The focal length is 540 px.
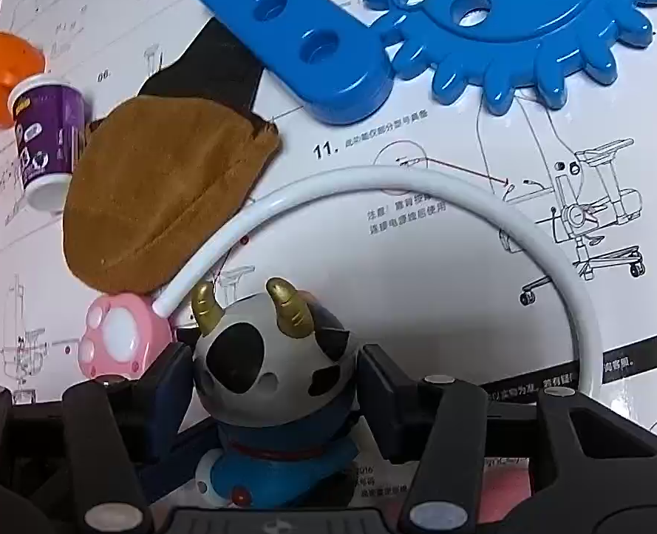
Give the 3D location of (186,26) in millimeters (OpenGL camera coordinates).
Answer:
(-76, 130, -273)

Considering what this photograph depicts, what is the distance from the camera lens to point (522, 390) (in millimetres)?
161

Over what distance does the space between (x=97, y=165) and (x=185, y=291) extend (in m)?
0.077

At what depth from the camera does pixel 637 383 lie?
145mm

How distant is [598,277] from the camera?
0.517 feet

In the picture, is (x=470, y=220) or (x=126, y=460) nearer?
(x=126, y=460)

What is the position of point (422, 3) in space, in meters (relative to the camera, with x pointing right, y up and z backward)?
(0.038, 0.100, -0.192)

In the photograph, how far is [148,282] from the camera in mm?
222

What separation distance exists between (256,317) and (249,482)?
4.8 centimetres

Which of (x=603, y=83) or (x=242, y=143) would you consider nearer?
(x=603, y=83)

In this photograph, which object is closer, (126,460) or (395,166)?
(126,460)

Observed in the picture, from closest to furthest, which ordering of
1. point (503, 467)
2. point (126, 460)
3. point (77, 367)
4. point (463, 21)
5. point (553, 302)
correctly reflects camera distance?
point (126, 460)
point (503, 467)
point (553, 302)
point (463, 21)
point (77, 367)

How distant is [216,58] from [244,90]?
0.030 meters

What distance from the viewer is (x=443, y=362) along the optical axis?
17.5 centimetres

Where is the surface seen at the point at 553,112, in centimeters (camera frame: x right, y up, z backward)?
(7.8, 5.2, -17.4)

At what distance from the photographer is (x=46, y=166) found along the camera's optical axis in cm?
25.1

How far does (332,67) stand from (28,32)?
32.2cm

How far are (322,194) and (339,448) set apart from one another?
0.095 m

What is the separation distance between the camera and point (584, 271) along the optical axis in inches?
6.31

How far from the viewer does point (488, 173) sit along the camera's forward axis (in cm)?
18.2

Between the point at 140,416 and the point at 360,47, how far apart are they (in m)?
0.153

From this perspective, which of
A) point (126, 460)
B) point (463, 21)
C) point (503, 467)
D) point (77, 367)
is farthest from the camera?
point (77, 367)

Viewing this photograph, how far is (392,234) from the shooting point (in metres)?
0.193
